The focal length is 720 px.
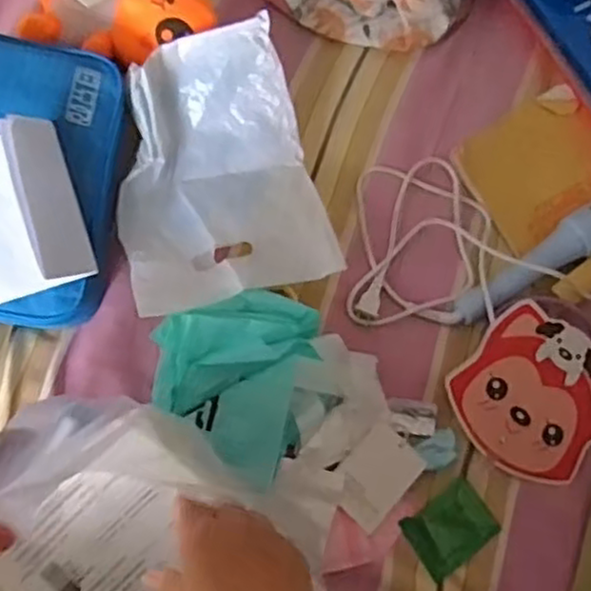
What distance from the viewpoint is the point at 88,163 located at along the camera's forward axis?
2.180 ft

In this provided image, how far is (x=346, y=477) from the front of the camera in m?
0.687

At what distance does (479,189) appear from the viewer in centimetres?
80.0

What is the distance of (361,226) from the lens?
77.3 centimetres

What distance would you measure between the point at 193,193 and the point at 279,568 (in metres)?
0.429

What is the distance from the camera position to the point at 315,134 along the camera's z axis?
0.793 m

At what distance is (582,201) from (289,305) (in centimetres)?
36.2

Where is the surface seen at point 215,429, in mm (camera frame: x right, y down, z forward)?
(-75, 126, 684)

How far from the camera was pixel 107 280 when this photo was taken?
2.394ft

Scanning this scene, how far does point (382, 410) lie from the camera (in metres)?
0.718

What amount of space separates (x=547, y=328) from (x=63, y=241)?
47.7 cm

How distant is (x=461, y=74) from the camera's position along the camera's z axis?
0.837m

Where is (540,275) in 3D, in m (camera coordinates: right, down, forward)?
(0.258, -0.021, 0.764)

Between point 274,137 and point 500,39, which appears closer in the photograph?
point 274,137

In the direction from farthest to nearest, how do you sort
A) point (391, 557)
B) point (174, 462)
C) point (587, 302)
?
1. point (587, 302)
2. point (391, 557)
3. point (174, 462)

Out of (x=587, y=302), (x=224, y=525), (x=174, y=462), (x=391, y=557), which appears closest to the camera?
(x=224, y=525)

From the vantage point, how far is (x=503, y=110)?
2.731 feet

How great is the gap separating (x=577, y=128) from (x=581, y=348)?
270 millimetres

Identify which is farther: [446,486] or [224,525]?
[446,486]

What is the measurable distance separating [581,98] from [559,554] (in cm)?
50.7

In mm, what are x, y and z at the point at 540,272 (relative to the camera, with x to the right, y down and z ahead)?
(258, -24, 764)

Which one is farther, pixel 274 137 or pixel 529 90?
pixel 529 90

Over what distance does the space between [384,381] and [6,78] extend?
0.455 meters
